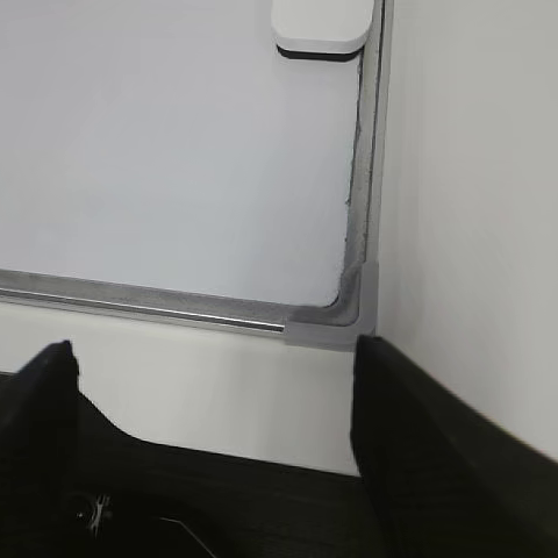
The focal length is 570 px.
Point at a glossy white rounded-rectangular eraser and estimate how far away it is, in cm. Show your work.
Pixel: (320, 28)
Endpoints: (273, 27), (369, 27)
Size in pixels = 369 − 273 = 96 px
Physical size ≈ 6.0 cm
Distance = focal length × physical size / size in pixels = 570 × 6.0 / 96 = 35.6 cm
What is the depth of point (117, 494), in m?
0.87
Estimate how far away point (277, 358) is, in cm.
31.7
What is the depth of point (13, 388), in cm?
9.6
